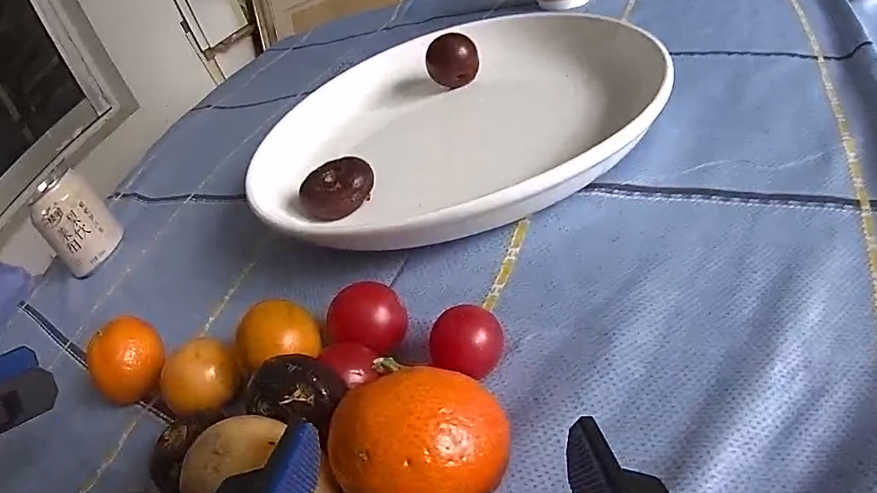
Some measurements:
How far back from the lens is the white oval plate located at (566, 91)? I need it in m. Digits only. 0.305
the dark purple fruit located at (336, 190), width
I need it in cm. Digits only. 4.1
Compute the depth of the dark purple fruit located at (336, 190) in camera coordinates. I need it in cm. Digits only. 26.1
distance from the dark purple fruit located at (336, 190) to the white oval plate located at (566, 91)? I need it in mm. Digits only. 158
